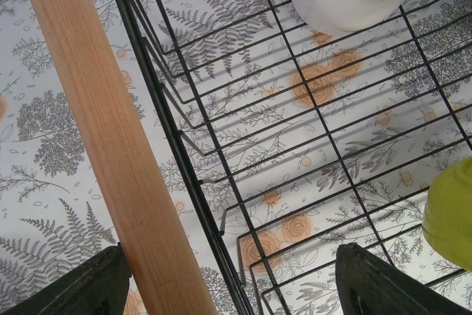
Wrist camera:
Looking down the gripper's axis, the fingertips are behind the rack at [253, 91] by 9 in.
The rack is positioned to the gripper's right.
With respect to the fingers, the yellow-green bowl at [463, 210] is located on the right.
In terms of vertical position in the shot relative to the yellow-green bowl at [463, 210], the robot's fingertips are further down.
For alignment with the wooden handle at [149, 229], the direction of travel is left.
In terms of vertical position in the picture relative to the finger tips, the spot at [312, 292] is further down.
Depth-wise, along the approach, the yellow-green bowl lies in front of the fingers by 3 in.
